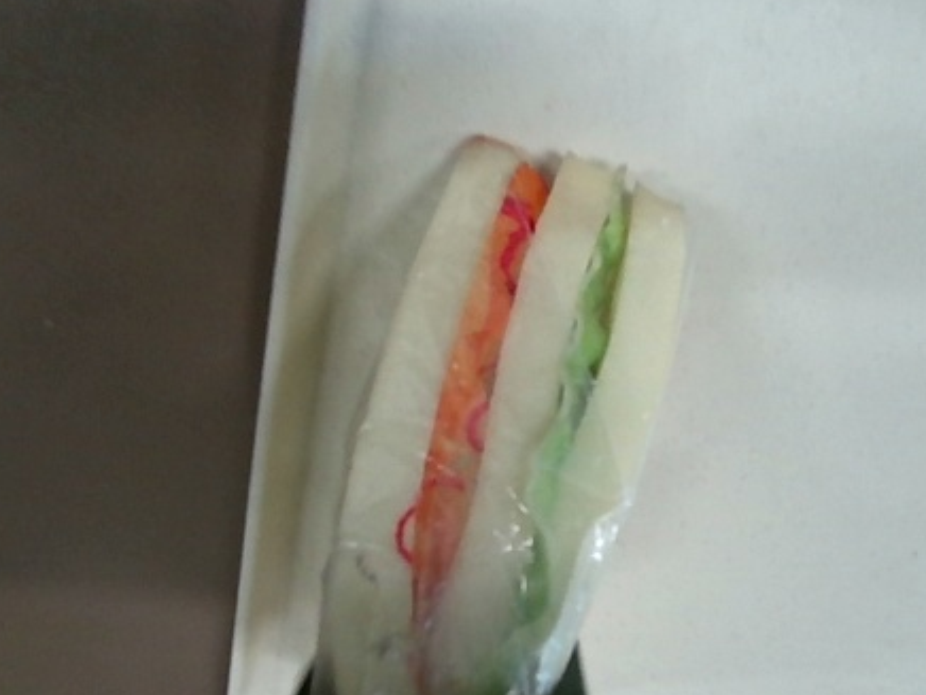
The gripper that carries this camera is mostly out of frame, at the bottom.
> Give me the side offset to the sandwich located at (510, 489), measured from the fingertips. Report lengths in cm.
Right by 1.1 cm
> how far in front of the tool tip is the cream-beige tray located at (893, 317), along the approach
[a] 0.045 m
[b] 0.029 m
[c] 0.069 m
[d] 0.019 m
[a]
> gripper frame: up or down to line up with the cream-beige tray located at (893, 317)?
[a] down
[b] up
[b]
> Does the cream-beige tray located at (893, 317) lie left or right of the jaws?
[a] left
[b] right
[b]
